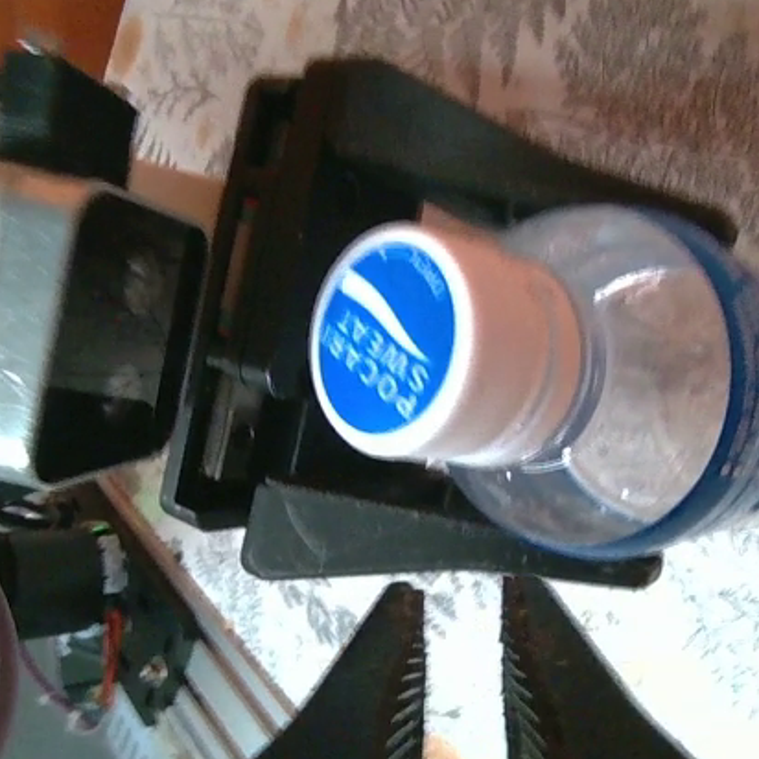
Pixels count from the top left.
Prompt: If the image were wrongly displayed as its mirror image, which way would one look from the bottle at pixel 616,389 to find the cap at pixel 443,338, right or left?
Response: right

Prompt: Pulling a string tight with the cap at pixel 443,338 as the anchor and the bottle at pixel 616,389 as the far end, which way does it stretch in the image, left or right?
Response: right

